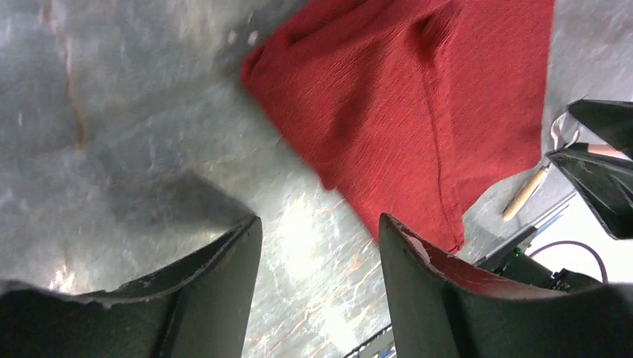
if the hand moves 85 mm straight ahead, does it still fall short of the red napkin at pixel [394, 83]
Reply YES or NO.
NO
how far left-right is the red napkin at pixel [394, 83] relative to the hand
right by 3.6 cm
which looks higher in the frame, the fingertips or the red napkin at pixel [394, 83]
the red napkin at pixel [394, 83]
